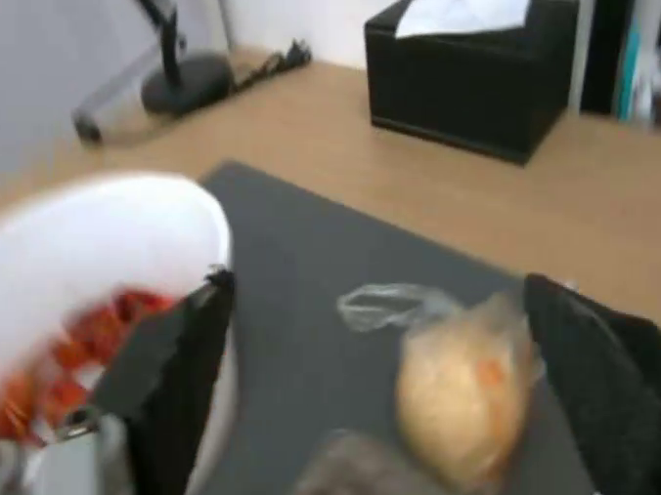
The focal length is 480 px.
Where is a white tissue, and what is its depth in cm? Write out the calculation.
Pixel: (440, 13)
Edges: (402, 17), (528, 5)
Size in the image = √((528 − 402)² + (17 − 5)²) = 127 px
Physical size ≈ 13.2 cm
Depth = focal length × physical size / size in the image = 480 × 13.2 / 127 = 49.9 cm
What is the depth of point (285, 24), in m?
0.810
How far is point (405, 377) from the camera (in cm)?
28.5
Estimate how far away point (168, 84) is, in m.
0.746
